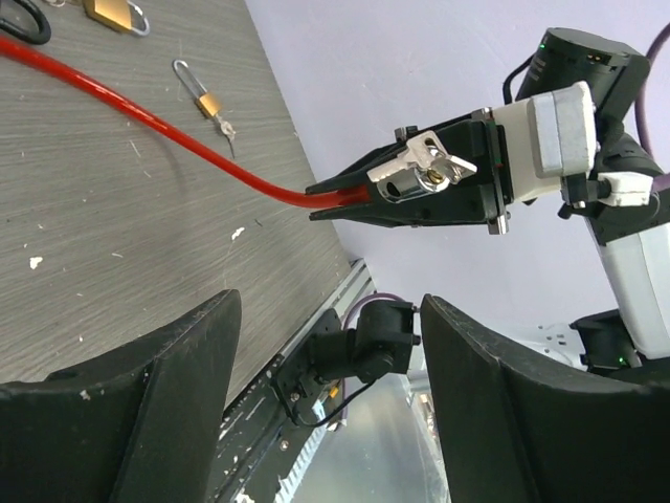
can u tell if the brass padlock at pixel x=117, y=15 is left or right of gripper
left

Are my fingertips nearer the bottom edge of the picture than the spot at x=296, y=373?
no

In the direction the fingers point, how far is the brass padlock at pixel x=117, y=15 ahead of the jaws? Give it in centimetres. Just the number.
35.3

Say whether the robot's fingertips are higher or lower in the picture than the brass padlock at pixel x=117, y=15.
lower

